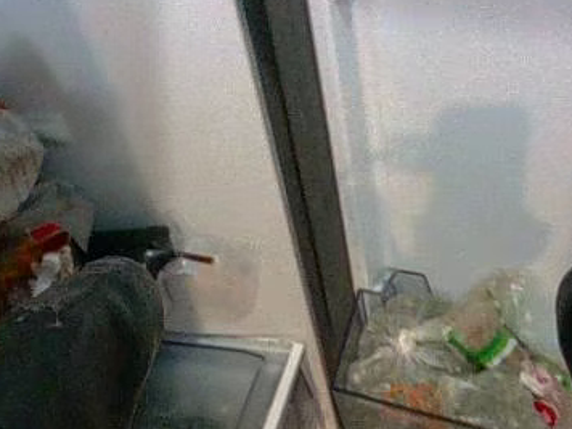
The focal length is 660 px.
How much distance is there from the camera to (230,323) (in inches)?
23.67

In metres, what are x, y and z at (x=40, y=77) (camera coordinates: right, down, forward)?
(-0.169, -0.094, 0.463)

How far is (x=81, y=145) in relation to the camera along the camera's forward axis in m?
0.493

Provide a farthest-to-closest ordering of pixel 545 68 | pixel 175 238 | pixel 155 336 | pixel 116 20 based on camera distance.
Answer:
pixel 175 238
pixel 116 20
pixel 545 68
pixel 155 336

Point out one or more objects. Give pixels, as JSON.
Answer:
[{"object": "clear plastic door bin", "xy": [444, 392]}]

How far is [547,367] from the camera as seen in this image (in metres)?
0.445

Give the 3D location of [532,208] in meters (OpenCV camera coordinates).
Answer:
(0.158, -0.004, 0.408)

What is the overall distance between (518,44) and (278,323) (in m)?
0.332

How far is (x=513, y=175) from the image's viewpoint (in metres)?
0.399

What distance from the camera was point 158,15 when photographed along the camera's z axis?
0.418 meters

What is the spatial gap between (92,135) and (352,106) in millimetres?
198

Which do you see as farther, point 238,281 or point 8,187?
point 238,281

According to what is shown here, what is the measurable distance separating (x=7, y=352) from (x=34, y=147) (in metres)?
0.402

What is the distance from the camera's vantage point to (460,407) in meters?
0.425

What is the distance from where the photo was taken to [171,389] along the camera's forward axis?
0.592 m

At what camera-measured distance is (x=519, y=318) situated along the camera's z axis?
45.3 centimetres

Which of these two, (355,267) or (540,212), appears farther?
(355,267)

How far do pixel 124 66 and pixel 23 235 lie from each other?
136mm
